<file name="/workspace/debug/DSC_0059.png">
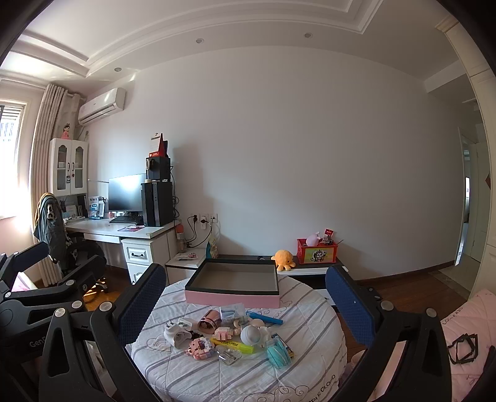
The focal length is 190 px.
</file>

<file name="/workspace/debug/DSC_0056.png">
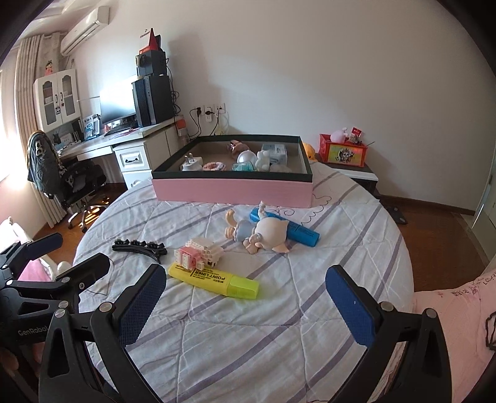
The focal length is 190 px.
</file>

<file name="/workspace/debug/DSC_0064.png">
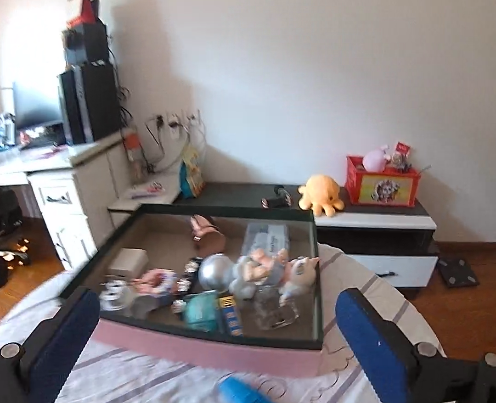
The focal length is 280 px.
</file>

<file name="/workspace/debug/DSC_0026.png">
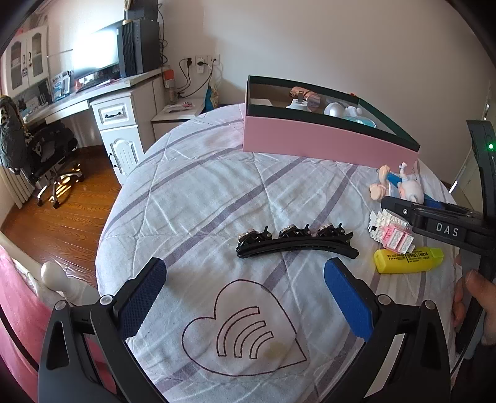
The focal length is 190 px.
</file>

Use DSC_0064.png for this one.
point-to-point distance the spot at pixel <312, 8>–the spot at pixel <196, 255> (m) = 1.2
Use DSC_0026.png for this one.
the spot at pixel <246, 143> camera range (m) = 0.2
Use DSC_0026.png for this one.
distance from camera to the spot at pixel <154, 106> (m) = 1.0
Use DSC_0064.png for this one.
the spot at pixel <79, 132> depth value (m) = 1.1
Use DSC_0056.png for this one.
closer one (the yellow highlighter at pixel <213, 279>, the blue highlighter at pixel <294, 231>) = yellow highlighter
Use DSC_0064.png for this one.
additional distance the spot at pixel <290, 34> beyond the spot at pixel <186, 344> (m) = 0.9
